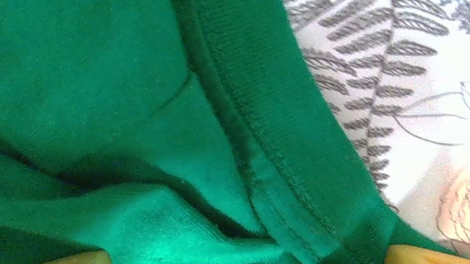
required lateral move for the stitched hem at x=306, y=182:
right
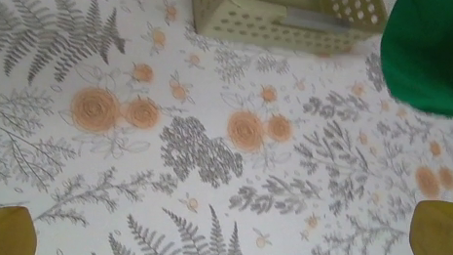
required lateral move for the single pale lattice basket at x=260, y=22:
right
